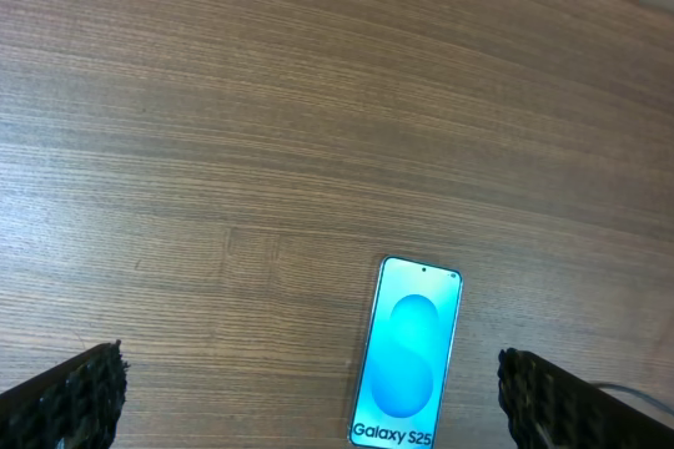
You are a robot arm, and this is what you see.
(1) how far is the phone seen at x=417, y=292 off the gripper centerline, left or right, in cm? Return JSON. Count right as positive.
Solution: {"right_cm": 7.7}
(2) What forward advance puts the fingertips level with the phone seen at x=417, y=292, in cm? Return JSON.
Solution: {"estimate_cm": 19.4}
